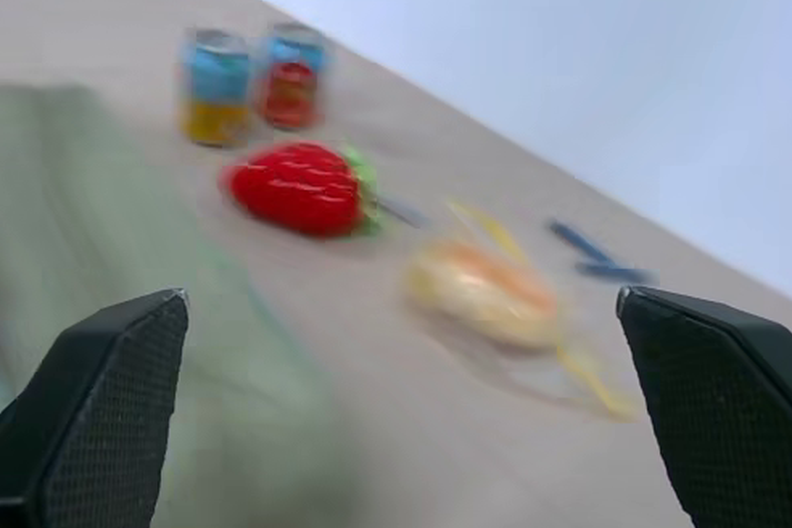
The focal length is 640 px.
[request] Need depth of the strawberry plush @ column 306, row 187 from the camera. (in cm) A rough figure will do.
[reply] 47 centimetres
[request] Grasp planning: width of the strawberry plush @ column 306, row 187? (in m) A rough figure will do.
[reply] 0.07 metres
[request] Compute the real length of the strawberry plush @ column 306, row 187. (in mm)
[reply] 111 millimetres
